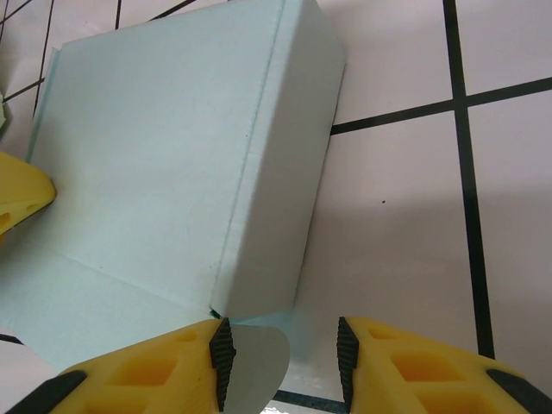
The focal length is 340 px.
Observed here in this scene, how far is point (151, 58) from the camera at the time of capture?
136 millimetres

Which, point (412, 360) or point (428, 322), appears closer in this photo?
point (412, 360)

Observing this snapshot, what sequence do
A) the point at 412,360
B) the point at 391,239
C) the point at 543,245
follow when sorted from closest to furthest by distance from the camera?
1. the point at 412,360
2. the point at 543,245
3. the point at 391,239

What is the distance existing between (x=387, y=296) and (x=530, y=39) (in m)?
0.092

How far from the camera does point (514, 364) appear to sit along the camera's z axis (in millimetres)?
92

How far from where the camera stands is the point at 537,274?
9.3cm

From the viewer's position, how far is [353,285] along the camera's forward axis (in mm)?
118

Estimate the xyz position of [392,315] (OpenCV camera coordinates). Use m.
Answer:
(0.038, 0.034, 0.110)

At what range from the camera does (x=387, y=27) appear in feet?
0.425

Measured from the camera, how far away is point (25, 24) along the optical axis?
0.317 m

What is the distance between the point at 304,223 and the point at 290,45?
0.198 ft

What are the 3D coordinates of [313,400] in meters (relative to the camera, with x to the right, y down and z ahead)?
(0.013, 0.067, 0.119)

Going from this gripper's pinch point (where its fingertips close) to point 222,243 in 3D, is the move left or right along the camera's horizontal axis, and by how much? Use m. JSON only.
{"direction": "left", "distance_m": 0.017}

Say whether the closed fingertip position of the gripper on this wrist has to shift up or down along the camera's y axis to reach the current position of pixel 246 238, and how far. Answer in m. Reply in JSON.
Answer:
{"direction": "up", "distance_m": 0.026}

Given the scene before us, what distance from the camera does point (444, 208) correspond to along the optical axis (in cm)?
10.8

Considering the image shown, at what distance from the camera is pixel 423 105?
0.118m

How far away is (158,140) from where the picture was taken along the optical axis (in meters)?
0.123

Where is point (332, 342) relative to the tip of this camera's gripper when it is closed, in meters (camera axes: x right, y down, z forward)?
(0.018, 0.011, 0.025)

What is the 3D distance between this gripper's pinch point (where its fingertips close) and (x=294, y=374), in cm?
3.8

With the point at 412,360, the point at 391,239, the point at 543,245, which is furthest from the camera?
the point at 391,239

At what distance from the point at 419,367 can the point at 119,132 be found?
131mm

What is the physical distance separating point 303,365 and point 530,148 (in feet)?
0.331

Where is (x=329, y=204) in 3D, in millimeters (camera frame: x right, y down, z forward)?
(20, -2, 128)

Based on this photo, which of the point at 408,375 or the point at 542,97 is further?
the point at 542,97

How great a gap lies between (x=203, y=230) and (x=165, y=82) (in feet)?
0.208

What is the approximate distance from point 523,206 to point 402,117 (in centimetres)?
4.7

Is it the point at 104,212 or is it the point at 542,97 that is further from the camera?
the point at 104,212
